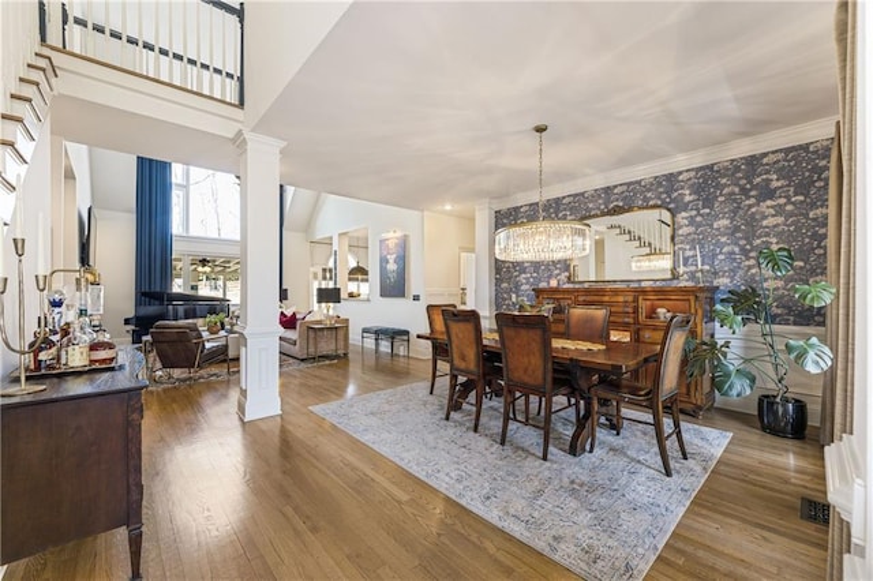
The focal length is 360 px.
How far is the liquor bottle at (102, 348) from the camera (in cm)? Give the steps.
Opposite edges: (103, 330), (103, 367)
Real size ≈ 18.8 cm
Size in pixels = 367 - 330 = 37 px
Distance = focal length * real size / size in pixels = 360 * 18.8 / 37 = 182.9 cm
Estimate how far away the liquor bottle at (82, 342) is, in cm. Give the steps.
Opposite edges: (85, 317), (74, 367)
Real size ≈ 25.4 cm
Size in pixels = sqrt((85 - 74)^2 + (367 - 317)^2) = 51 px
Distance = focal length * real size / size in pixels = 360 * 25.4 / 51 = 179.3 cm
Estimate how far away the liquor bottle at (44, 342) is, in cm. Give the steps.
Opposite edges: (46, 322), (30, 368)
Real size ≈ 23.5 cm
Size in pixels = sqrt((46 - 30)^2 + (368 - 322)^2) = 49 px
Distance = focal length * real size / size in pixels = 360 * 23.5 / 49 = 172.7 cm
